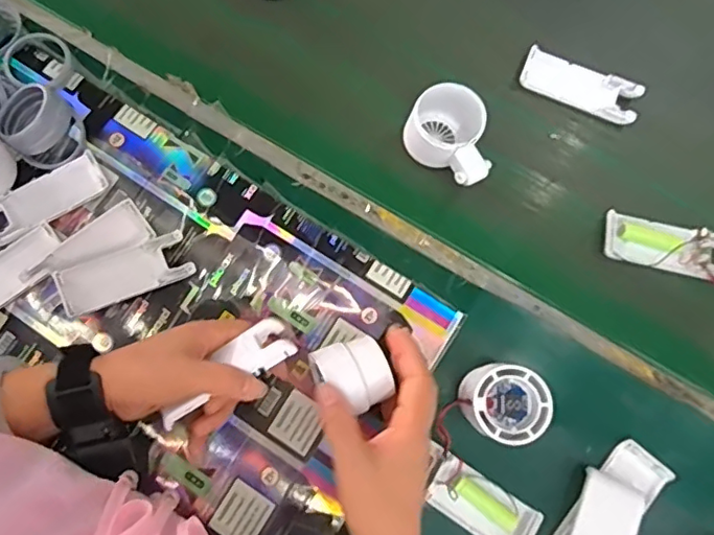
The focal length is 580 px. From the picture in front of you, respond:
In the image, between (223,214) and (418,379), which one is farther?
(223,214)

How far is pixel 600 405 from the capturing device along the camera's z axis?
491 mm

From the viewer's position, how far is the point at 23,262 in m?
0.434

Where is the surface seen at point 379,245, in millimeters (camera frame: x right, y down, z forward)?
(16, -19, 493)

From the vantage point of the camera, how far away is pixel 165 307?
0.456m

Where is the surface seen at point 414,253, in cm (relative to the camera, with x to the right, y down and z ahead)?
(4.4, -1.2, 49.9)

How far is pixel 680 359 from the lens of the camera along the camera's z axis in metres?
0.548

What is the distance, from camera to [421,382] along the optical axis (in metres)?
0.415

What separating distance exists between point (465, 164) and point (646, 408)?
0.768 ft

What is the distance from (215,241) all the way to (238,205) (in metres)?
0.037

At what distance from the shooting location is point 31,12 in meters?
0.491

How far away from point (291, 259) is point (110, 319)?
0.156 meters

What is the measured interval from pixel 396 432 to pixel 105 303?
0.788 ft

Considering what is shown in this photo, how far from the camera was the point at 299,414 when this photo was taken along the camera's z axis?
454 millimetres

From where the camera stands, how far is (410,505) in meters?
0.381

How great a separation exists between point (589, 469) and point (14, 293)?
0.461m

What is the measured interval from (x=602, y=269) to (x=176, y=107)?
39.2 cm

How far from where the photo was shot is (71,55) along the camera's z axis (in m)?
0.481

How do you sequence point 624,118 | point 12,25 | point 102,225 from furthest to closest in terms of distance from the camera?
point 624,118
point 12,25
point 102,225

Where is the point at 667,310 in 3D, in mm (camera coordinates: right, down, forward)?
(253, 36, 540)

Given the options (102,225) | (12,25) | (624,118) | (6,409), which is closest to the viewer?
(6,409)

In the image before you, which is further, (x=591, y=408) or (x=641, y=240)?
(x=641, y=240)

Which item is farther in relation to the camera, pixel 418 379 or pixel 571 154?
pixel 571 154
